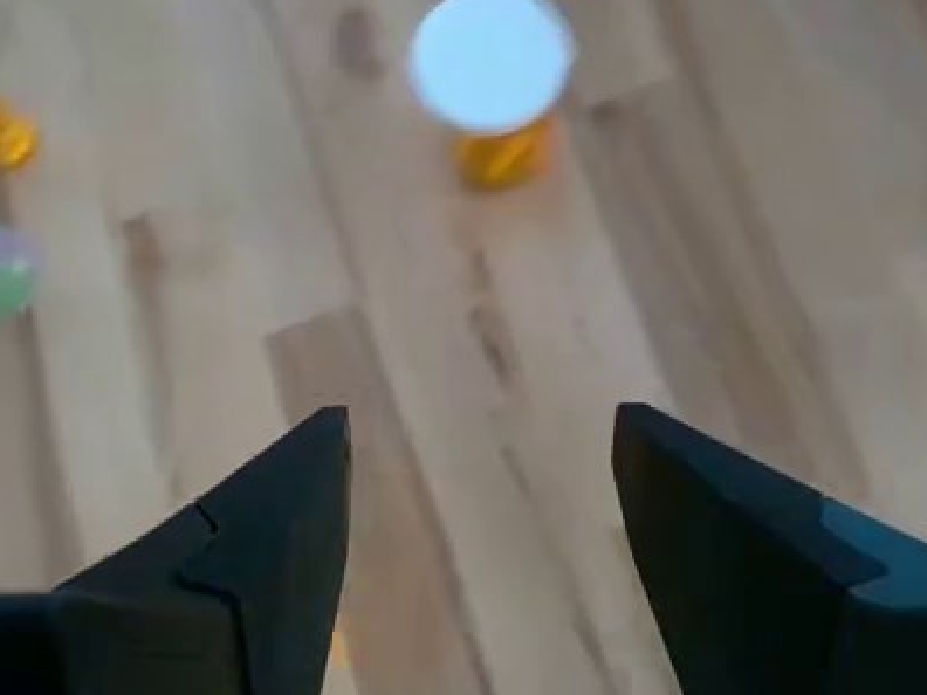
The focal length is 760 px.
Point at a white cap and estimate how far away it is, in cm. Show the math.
Pixel: (492, 43)
Edges: (418, 34), (565, 83)
Span in the image = sqrt((565 - 418)^2 + (83 - 34)^2) = 155 px
True span: about 4.5 cm
Depth = focal length * true span / span in the image = 760 * 4.5 / 155 = 22.1 cm
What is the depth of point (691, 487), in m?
0.081
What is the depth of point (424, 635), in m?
0.259
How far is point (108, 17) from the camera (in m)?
0.318
